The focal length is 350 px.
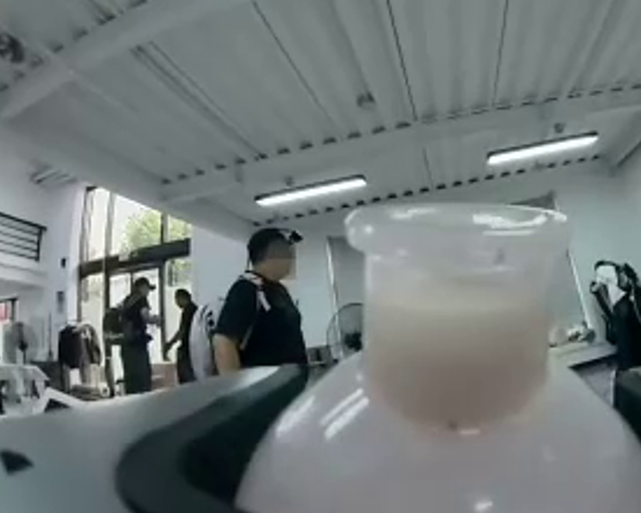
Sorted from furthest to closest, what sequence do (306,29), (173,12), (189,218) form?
(189,218) > (306,29) > (173,12)

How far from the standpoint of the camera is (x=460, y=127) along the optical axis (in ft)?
9.363

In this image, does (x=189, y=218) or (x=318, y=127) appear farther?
(x=189, y=218)

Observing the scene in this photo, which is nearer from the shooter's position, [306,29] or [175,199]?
[306,29]

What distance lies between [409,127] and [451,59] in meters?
0.923

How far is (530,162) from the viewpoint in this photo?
393.9cm

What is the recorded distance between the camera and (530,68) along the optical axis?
7.052 feet

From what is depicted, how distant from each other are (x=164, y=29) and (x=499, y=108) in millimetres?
2663

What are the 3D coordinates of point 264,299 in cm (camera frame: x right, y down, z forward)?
(-28.5, 21.8, 188.4)

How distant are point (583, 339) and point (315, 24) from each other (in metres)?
4.593

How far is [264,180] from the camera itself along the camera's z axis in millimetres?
3739

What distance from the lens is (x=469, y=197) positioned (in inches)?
180.29

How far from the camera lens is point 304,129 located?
10.166 ft

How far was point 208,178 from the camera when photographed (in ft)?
12.638

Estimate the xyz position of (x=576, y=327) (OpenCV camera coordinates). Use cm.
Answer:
(323.8, 106.0, 376.2)

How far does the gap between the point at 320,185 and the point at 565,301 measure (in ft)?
11.462

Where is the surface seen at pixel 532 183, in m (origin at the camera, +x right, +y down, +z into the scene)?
(2.913, -1.006, 4.212)

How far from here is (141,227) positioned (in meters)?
7.340

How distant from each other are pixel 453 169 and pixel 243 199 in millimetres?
2769

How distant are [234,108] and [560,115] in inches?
112.37

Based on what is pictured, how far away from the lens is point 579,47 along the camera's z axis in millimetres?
1835

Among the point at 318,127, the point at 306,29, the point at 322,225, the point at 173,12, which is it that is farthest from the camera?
the point at 322,225
